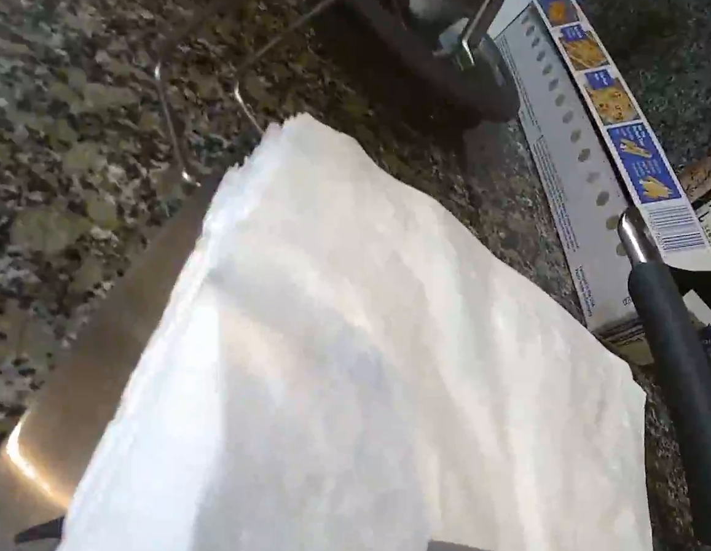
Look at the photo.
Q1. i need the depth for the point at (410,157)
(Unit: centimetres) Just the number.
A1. 33.3

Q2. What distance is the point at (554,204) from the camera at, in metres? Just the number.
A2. 0.420

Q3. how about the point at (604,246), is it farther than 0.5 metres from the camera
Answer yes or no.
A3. no

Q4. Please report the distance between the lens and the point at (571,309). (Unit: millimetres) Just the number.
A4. 360

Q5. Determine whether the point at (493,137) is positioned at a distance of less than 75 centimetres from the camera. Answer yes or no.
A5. yes

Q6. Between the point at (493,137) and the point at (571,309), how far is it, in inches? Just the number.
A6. 5.3

